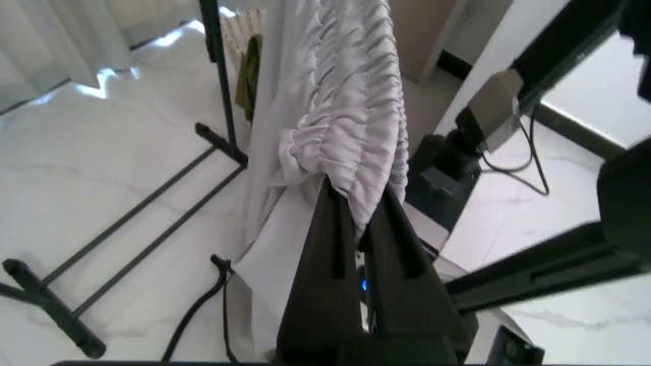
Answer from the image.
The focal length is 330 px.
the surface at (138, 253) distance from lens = 103 cm
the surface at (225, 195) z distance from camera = 118 cm
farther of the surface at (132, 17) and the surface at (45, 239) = the surface at (132, 17)
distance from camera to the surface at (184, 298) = 98 cm
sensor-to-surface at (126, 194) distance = 113 cm
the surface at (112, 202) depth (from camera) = 111 cm
